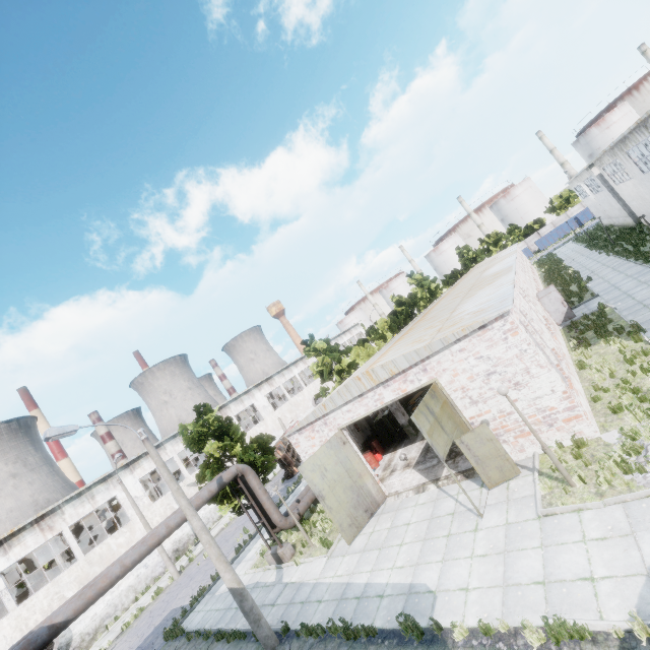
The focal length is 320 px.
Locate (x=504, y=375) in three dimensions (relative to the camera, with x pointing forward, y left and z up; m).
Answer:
(11.52, -6.36, -1.78)

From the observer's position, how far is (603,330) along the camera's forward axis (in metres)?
16.8

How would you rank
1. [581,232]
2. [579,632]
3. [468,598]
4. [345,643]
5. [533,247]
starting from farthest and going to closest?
1. [533,247]
2. [581,232]
3. [345,643]
4. [468,598]
5. [579,632]

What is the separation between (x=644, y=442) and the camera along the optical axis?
8938 millimetres

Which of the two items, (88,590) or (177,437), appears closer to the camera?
(88,590)

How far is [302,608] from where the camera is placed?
12.2 metres

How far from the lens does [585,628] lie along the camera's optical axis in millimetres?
6160

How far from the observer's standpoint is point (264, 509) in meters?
17.8

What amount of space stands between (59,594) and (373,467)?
25.0 metres

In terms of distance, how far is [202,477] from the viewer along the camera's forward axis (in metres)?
18.6

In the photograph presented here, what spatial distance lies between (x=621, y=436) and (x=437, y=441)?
542 centimetres

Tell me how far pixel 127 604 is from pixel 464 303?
3367cm

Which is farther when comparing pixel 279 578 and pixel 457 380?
pixel 279 578

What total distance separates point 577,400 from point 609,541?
4.80m

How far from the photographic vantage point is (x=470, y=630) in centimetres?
762

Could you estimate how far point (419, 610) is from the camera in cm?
894

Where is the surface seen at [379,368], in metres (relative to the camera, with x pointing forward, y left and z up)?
(13.66, -2.28, -1.81)

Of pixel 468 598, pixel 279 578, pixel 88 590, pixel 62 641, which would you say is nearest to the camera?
pixel 468 598

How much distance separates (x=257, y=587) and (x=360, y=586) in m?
7.33

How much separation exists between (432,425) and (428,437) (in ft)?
2.06

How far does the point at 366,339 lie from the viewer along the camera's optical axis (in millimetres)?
36438

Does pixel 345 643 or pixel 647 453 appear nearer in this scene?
pixel 647 453

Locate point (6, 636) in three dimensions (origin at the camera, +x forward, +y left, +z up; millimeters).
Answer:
(21094, 20665, -20204)
